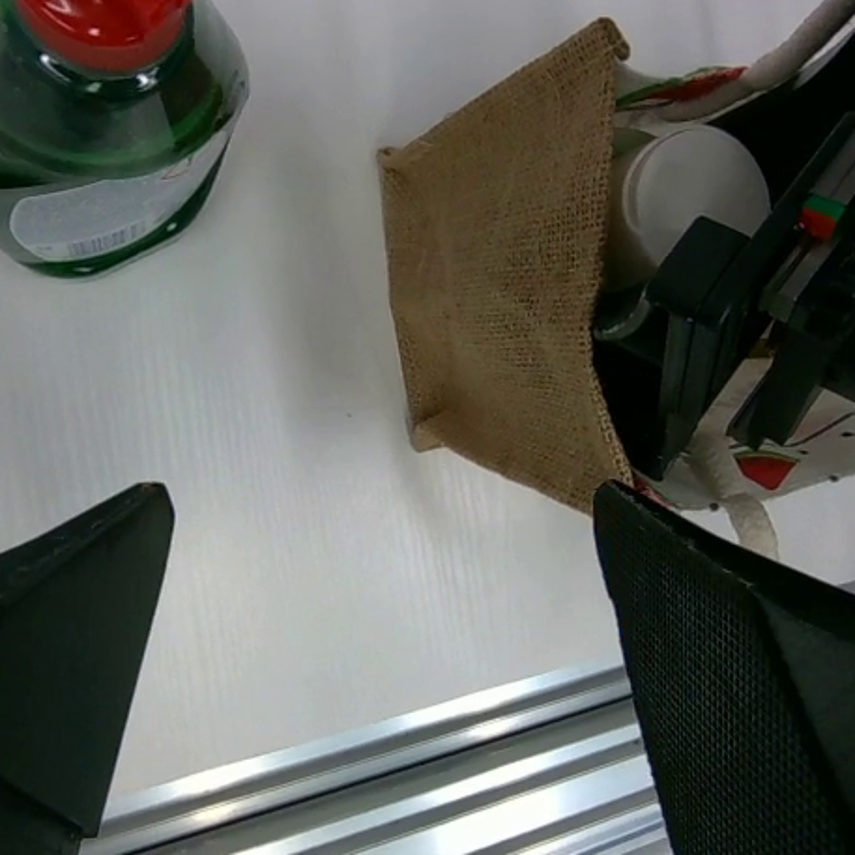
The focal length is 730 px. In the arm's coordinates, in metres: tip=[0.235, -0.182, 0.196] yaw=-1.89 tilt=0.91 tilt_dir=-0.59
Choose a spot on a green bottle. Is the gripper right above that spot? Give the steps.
Green bottle: at (88, 120)
Spot straight below the gripper: (248, 448)
Offset right in the image ≈ -0.055 m
Offset up in the image ≈ 0.078 m
Image right, in the arm's axes = (cos(yaw), sin(yaw)) = (cos(-1.89), sin(-1.89)) = (-0.314, -0.949)
Image up, in the arm's axes = (-sin(yaw), cos(yaw)) = (0.949, -0.314)
Move = offset right * image right + offset up * image up = -0.055 * (-0.314, -0.949) + 0.078 * (0.949, -0.314) = (0.091, 0.028) m
Target = tip + move = (0.235, -0.182) + (0.091, 0.028) = (0.326, -0.154) m
Length of the move = sqrt(0.091^2 + 0.028^2) = 0.095 m
Lined up (within 0.02 m)? 0.095 >= 0.02, so no
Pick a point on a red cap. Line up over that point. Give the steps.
Red cap: at (109, 14)
Spot straight below the gripper: (248, 448)
Offset right in the image ≈ -0.050 m
Offset up in the image ≈ 0.082 m
Image right, in the arm's axes = (cos(yaw), sin(yaw)) = (cos(-1.89), sin(-1.89)) = (-0.314, -0.949)
Image up, in the arm's axes = (-sin(yaw), cos(yaw)) = (0.949, -0.314)
Move = offset right * image right + offset up * image up = -0.050 * (-0.314, -0.949) + 0.082 * (0.949, -0.314) = (0.094, 0.022) m
Target = tip + move = (0.235, -0.182) + (0.094, 0.022) = (0.329, -0.160) m
Length of the move = sqrt(0.094^2 + 0.022^2) = 0.097 m
Lined up before the move (within 0.02 m)? 0.097 >= 0.02, so no
